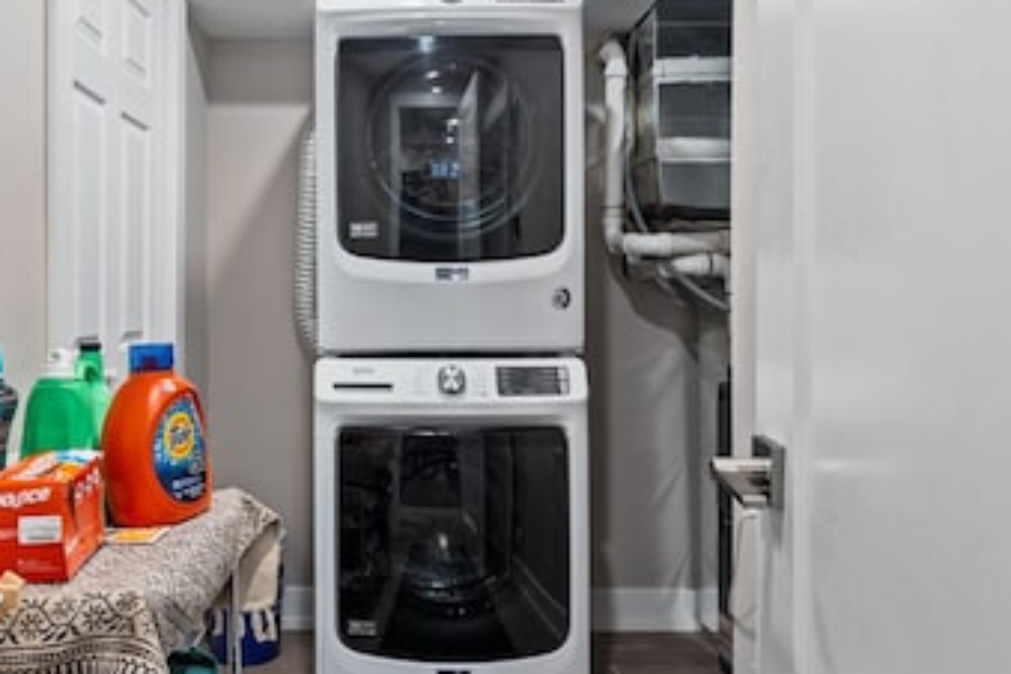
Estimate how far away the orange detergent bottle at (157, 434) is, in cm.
141.6
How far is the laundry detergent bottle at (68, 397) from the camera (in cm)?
139.8
